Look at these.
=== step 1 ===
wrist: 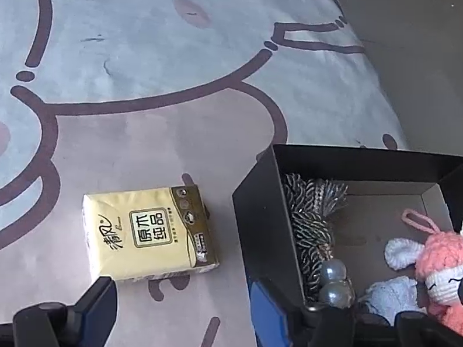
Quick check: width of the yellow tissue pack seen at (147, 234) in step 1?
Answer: around 2.9 inches
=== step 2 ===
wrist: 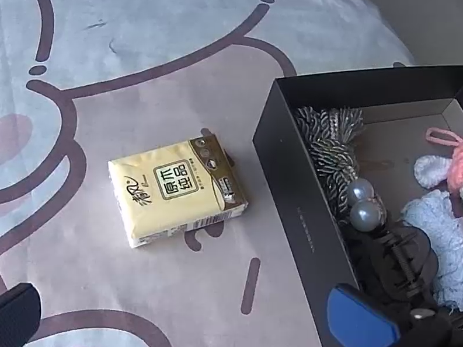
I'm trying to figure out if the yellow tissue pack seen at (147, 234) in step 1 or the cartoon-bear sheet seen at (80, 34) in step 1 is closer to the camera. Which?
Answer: the yellow tissue pack
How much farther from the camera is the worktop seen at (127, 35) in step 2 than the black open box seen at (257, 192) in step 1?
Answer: 3.5 inches
